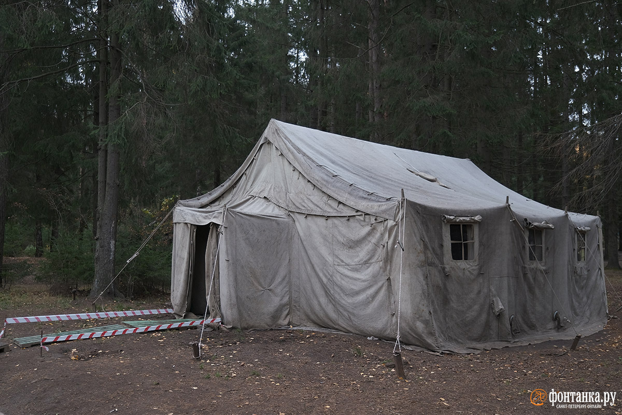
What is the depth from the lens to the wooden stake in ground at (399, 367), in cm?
578.1
